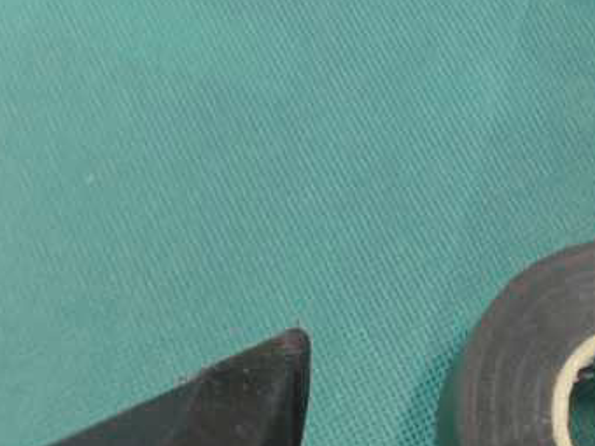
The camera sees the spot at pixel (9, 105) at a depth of 23.6 cm.
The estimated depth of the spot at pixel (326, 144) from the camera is 23.7 cm.
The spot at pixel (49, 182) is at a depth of 22.9 cm.
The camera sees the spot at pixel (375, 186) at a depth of 23.4 cm.
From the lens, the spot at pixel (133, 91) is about 23.9 cm away.
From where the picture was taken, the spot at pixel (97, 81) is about 24.0 cm away.
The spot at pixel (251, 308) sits 22.1 cm from the camera.
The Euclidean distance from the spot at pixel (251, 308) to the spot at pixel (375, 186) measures 3.7 cm.
